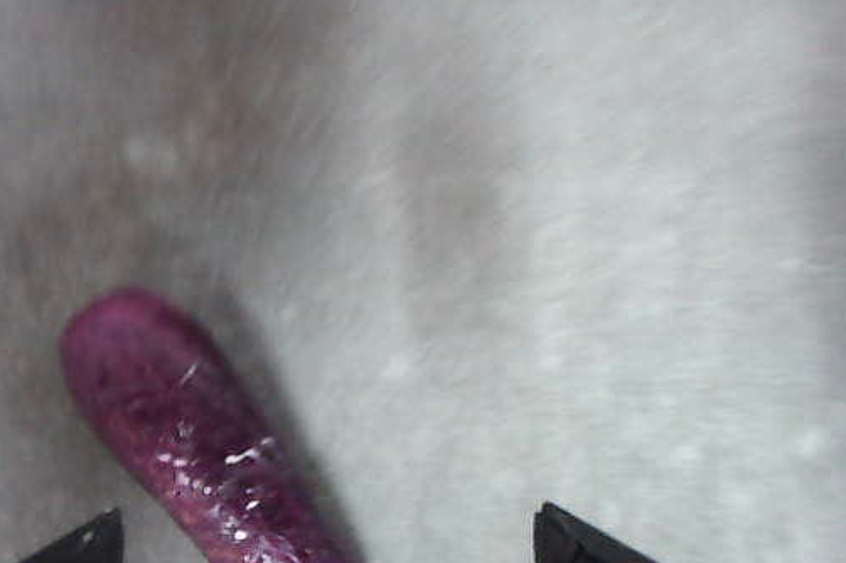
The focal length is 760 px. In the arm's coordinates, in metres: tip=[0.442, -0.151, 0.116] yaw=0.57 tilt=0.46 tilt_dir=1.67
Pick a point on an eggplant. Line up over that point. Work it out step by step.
Eggplant: at (228, 503)
Spot straight below the gripper: (277, 496)
Error right in the image ≈ -0.013 m
Error up in the image ≈ -0.001 m
Image right, in the arm's axes = (cos(yaw), sin(yaw)) = (cos(0.57), sin(0.57)) = (0.842, 0.540)
Image up, in the arm's axes = (-sin(yaw), cos(yaw)) = (-0.540, 0.842)
Move = error right × image right + error up × image up = -0.013 × (0.842, 0.540) + (-0.001) × (-0.540, 0.842) = (-0.010, -0.008) m
Target = tip + move = (0.442, -0.151) + (-0.010, -0.008) = (0.432, -0.159) m
Distance to move = √((-0.010)² + (-0.008)²) = 0.013 m
Lined up to begin with (within 0.02 m)? 0.013 < 0.02, so yes
